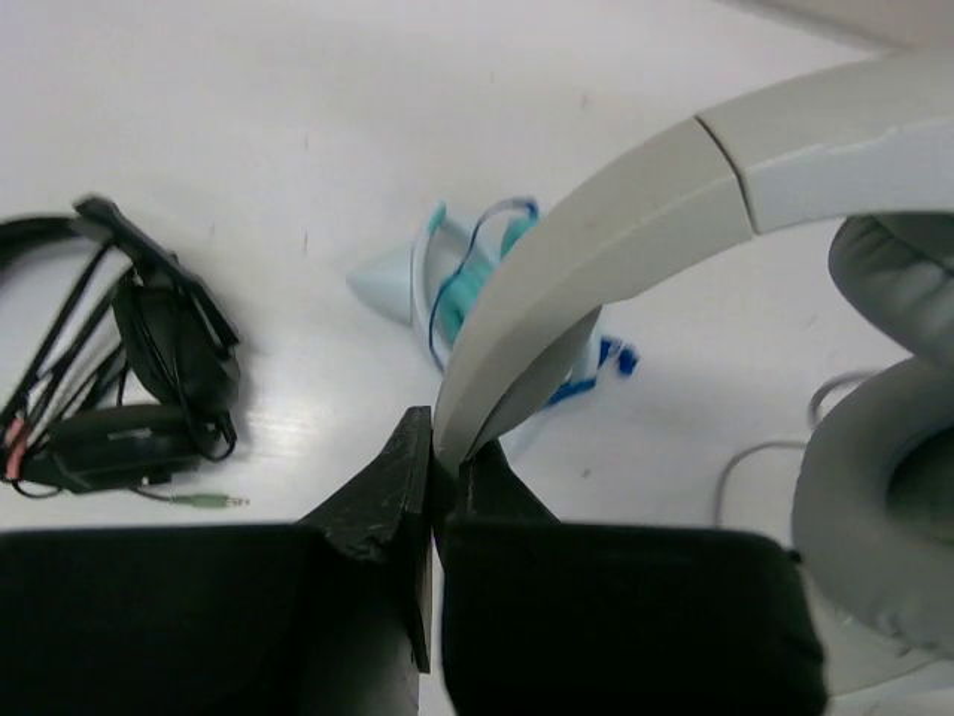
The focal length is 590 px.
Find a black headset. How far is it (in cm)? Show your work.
Pixel: (67, 443)
Edge pixels: (119, 212), (119, 488)
Apparent span = 488 - 212 = 276 px
True span: about 15.5 cm
Depth = focal length * true span / apparent span = 590 * 15.5 / 276 = 33.1 cm
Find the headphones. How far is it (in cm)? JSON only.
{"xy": [853, 140], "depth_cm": 7.1}
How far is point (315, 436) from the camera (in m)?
0.409
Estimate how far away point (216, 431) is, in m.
0.352
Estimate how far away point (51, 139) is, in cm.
39.4
